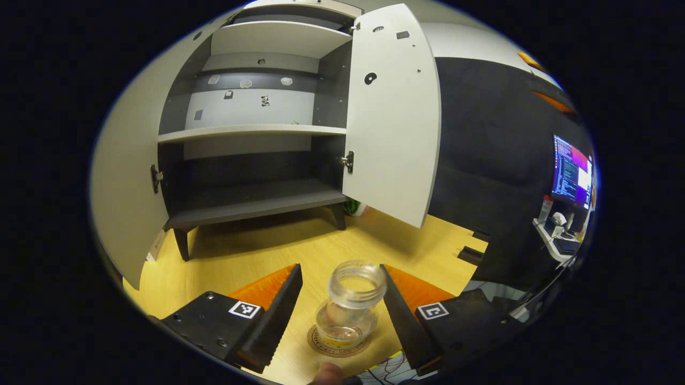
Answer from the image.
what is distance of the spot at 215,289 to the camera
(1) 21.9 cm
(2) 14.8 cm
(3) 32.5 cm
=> (1) 21.9 cm
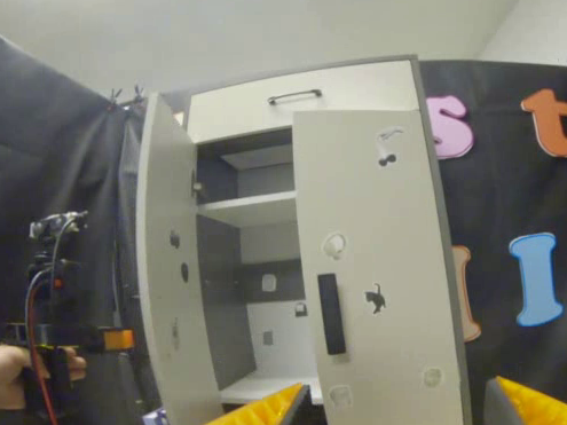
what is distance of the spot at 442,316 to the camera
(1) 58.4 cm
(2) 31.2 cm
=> (1) 58.4 cm
